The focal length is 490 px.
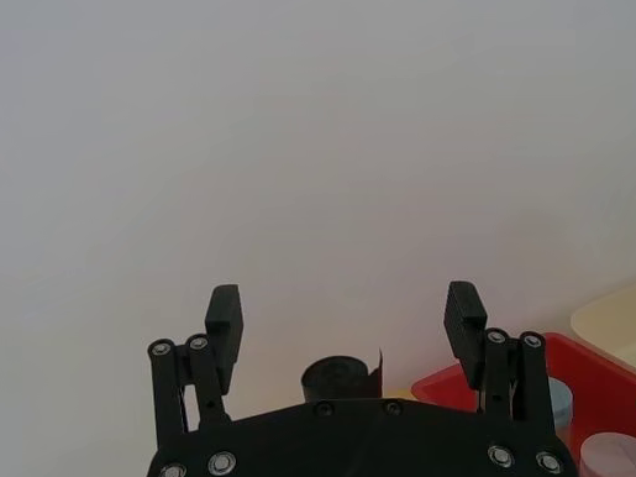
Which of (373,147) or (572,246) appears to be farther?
(572,246)

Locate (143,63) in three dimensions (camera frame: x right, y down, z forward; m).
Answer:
(-0.123, -0.123, 0.348)

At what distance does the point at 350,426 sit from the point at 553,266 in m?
0.500

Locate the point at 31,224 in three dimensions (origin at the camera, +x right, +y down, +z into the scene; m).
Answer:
(-0.202, -0.010, 0.350)

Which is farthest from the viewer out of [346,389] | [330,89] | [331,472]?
[330,89]

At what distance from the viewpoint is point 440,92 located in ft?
1.412

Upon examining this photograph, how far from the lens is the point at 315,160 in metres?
0.405

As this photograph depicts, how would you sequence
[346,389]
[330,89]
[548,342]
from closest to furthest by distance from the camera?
[346,389], [330,89], [548,342]

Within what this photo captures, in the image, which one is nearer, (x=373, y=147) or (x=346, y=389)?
(x=346, y=389)

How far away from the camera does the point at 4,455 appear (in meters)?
0.393

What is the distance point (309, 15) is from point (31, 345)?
0.328 m

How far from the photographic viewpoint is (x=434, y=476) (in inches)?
3.89

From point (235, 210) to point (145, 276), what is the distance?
8.6cm

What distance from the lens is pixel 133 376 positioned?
412mm

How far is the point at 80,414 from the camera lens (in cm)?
40.5

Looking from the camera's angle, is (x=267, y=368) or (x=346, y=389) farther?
(x=267, y=368)

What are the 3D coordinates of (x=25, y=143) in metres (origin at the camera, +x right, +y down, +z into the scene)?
(-0.198, -0.064, 0.337)

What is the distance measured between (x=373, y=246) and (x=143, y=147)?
0.690 ft

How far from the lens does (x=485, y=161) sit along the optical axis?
46.8 centimetres

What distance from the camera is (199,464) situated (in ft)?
0.345

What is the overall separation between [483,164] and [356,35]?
0.582ft

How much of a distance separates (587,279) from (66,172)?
21.72 inches

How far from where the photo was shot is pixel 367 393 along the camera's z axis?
320mm
